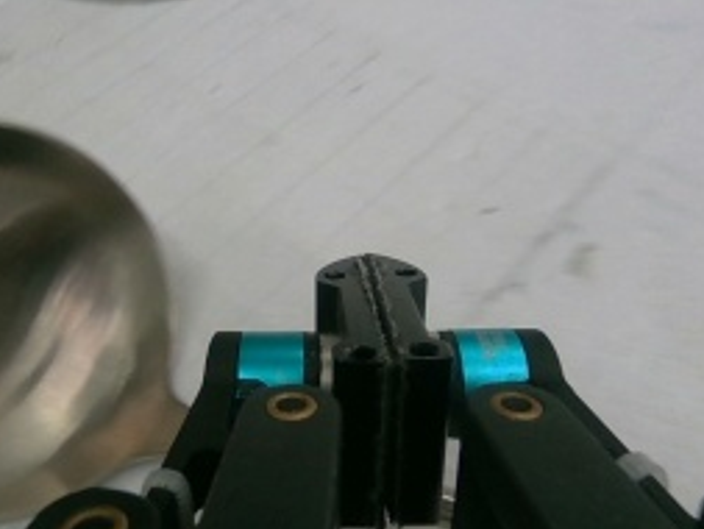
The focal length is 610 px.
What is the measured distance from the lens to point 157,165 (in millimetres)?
171

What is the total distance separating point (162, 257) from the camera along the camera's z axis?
0.150m

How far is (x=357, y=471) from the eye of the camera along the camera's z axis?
76 millimetres

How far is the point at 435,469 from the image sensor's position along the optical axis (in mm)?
77

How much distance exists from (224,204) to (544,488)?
0.402 feet

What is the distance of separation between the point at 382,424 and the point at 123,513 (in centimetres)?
3.3

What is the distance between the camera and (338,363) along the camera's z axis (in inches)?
2.93

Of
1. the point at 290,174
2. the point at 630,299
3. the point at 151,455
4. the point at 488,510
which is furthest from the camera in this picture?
the point at 290,174

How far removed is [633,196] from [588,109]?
0.033m

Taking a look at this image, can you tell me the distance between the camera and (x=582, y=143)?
0.169 meters

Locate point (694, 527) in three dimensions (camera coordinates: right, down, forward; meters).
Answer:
(0.032, 0.025, 0.059)

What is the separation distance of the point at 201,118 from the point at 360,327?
0.123 m

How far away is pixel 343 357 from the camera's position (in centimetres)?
7.5

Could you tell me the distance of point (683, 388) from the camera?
0.416 feet

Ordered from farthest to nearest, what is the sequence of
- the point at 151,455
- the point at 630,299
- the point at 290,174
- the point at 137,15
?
1. the point at 137,15
2. the point at 290,174
3. the point at 630,299
4. the point at 151,455

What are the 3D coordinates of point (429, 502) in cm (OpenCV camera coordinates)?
(1.0, 3.1, 7.8)

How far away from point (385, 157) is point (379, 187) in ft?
0.037

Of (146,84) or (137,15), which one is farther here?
(137,15)

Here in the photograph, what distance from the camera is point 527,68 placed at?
19.0cm

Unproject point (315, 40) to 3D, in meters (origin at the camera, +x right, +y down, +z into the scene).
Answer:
(-0.012, -0.074, 0.203)

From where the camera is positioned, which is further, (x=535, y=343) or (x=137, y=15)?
(x=137, y=15)

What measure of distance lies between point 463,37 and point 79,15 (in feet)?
0.458

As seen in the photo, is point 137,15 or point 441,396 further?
point 137,15
